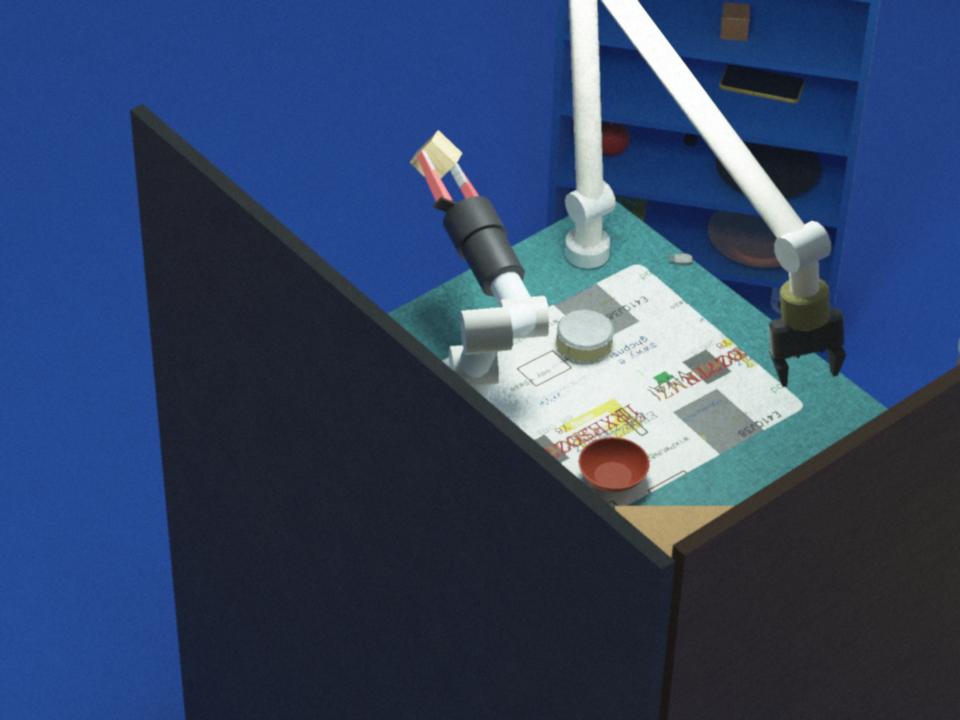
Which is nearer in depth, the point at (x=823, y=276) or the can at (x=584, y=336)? The can at (x=584, y=336)
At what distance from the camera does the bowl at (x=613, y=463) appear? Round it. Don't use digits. Three hundred eighty-four centimetres
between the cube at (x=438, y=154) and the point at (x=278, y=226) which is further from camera The cube at (x=438, y=154)
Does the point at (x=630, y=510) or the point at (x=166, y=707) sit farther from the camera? The point at (x=166, y=707)
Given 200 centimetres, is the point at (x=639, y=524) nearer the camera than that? No
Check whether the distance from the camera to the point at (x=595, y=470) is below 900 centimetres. Yes
